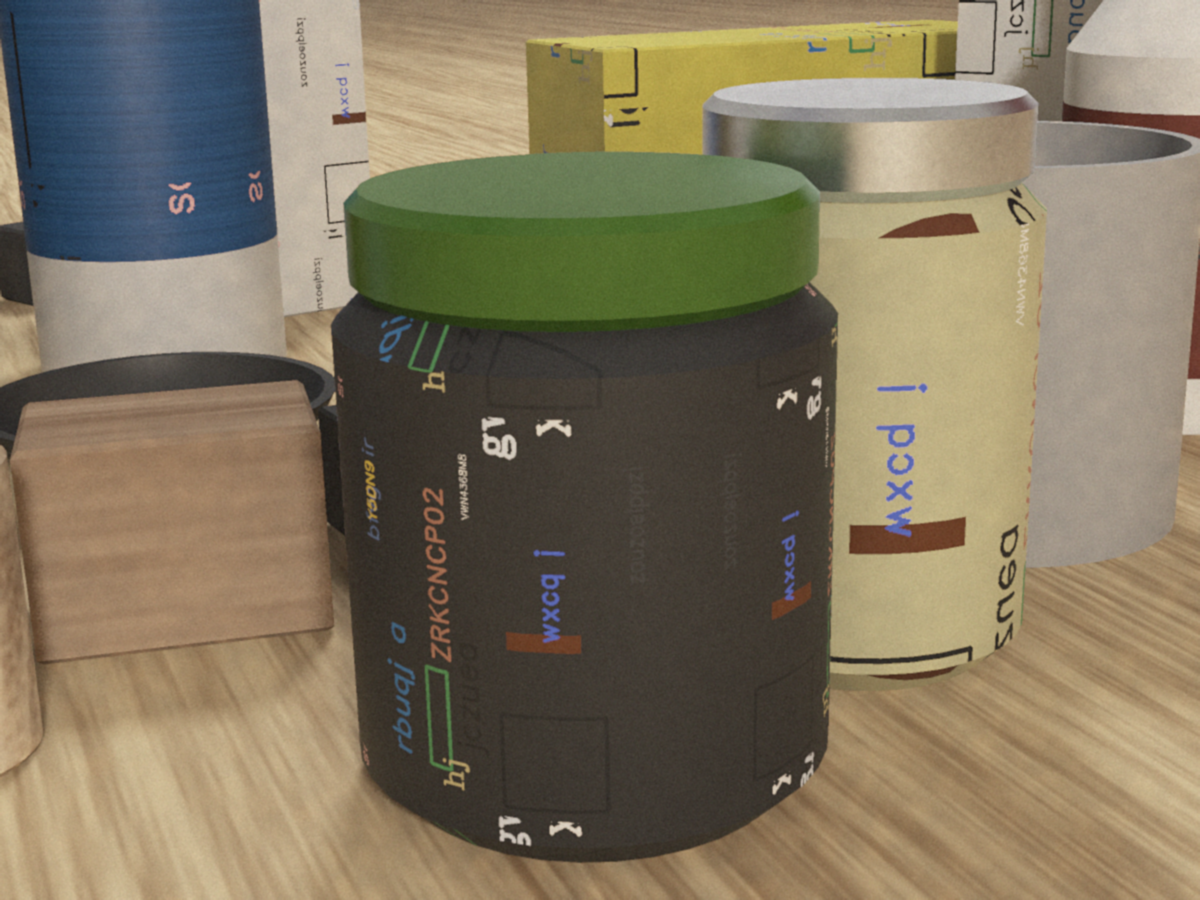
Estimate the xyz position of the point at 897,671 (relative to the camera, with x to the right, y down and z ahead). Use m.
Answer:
(0.051, 0.038, 0.288)

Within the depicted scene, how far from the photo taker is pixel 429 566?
23.1 centimetres

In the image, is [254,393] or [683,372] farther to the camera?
[254,393]

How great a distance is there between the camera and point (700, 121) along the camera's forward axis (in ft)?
1.684

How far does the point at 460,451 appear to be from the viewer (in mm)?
222

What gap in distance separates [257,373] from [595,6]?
2.515 meters

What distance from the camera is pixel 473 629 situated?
23.0 cm

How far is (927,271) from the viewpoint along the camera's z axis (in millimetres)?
268

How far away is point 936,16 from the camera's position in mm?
2352

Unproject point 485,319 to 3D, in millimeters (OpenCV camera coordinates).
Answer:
(-15, -17, 219)

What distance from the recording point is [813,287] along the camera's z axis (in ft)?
0.819

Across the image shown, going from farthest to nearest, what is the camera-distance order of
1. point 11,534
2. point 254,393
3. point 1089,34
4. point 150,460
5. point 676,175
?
point 1089,34 → point 254,393 → point 150,460 → point 11,534 → point 676,175

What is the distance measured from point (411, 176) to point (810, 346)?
0.068m

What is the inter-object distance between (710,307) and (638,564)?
0.036 meters

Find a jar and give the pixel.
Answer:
[588, 495]

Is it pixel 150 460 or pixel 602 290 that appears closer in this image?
pixel 602 290

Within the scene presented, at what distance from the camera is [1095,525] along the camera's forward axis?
35.0 centimetres

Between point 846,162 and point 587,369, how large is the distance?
0.073 metres
